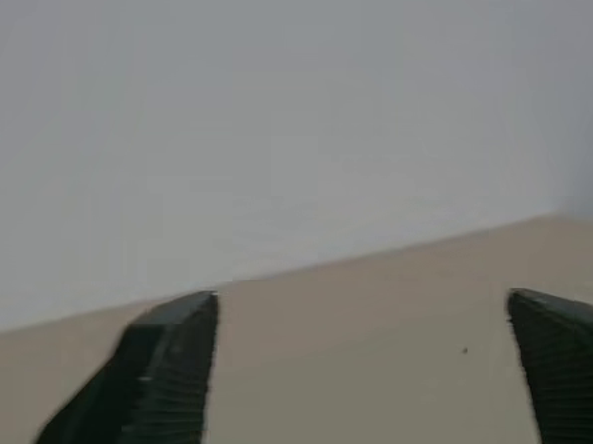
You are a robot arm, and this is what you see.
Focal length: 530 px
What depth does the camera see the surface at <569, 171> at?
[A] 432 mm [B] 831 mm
[B]
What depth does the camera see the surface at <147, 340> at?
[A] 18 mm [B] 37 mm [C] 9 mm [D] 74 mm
[D]
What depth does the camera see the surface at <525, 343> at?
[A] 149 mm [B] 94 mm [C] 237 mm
[B]
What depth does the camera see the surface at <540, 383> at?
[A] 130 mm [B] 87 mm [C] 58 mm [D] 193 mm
[B]
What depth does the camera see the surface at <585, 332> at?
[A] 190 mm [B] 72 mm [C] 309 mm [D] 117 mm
[B]
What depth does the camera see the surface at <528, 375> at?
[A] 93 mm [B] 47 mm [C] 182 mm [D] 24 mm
[A]
